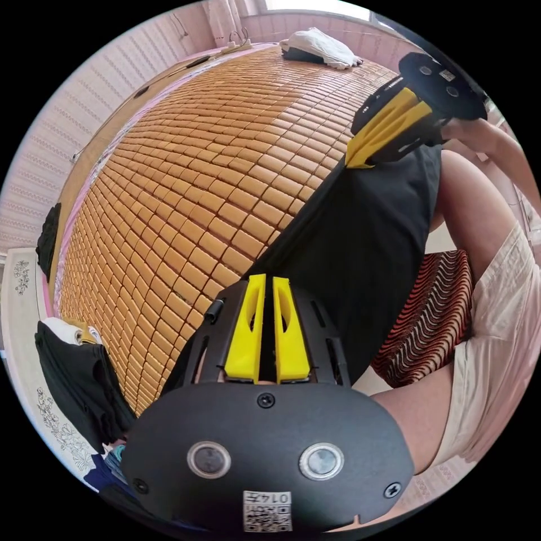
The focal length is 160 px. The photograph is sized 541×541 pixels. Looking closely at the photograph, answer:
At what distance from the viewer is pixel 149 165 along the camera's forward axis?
23.9cm

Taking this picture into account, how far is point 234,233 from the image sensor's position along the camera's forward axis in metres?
0.205

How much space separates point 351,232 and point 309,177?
0.103 metres

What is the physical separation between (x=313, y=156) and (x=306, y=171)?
3.6 cm

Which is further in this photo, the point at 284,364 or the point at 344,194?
the point at 344,194

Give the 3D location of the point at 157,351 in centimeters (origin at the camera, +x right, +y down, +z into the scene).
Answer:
(-19.2, 12.7, 20.5)

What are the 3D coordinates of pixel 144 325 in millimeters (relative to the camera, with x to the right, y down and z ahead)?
(-218, 84, 209)

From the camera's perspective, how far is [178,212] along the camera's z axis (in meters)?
0.219

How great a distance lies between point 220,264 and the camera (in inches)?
8.06

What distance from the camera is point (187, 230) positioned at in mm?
212

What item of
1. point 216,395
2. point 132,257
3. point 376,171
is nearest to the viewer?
point 216,395

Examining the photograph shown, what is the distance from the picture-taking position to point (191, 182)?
0.222m

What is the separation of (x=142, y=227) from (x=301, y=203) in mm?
280

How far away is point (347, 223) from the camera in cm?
18.1

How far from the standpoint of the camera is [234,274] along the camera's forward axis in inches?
7.99

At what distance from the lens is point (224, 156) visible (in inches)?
8.69

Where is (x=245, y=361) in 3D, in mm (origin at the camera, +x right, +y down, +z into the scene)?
(-12, 38, 64)

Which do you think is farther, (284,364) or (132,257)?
(132,257)

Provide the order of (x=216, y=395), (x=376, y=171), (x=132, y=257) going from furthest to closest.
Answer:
(x=132, y=257) > (x=376, y=171) > (x=216, y=395)

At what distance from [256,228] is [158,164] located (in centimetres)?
29.0

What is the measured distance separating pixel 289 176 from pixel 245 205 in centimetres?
7.9

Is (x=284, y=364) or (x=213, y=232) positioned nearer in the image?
(x=284, y=364)
